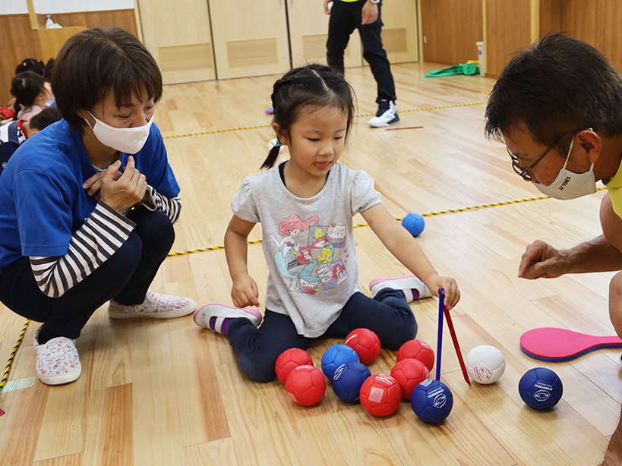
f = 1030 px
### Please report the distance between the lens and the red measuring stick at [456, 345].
Around 205 cm.

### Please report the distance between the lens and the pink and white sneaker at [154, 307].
Around 244 cm.

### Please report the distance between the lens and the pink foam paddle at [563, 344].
Around 219 cm.

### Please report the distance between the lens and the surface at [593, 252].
Around 212 cm.

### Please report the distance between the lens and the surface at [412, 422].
Around 198 cm.

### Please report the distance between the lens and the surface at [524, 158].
Around 174 cm.

